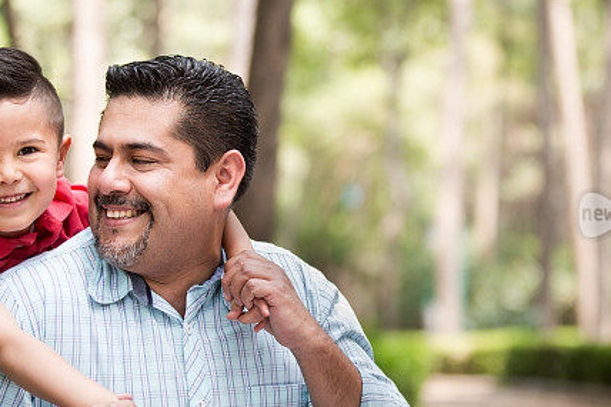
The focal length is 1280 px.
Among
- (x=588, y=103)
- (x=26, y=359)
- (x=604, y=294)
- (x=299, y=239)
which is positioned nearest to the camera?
(x=26, y=359)

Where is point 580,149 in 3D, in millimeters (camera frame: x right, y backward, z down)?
(6241, -29097, -1232)

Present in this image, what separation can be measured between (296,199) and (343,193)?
3.58 metres

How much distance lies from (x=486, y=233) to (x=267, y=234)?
4517 cm

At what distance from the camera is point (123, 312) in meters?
2.60

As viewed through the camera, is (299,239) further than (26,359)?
Yes

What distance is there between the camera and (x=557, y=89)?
1167 inches

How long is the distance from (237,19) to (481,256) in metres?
39.6

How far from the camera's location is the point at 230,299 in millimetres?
2530

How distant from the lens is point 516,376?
3029 centimetres

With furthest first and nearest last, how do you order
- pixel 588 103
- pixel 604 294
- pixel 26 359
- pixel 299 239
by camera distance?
1. pixel 588 103
2. pixel 299 239
3. pixel 604 294
4. pixel 26 359

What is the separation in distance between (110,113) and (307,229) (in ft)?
140

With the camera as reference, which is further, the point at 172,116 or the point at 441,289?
the point at 441,289

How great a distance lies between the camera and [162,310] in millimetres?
2635

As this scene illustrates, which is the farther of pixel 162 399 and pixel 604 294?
pixel 604 294

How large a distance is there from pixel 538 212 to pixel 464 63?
28.3 m

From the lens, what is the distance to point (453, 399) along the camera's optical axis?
23947 millimetres

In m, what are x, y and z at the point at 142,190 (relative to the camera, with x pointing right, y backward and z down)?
(-0.32, -2.56, -0.03)

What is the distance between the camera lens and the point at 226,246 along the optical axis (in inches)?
110

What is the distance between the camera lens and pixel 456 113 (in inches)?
1202

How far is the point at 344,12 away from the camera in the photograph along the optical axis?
38.4 meters

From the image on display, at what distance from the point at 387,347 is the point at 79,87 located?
550 cm

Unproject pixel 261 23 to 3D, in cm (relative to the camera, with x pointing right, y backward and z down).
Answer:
(-30, -880, -123)
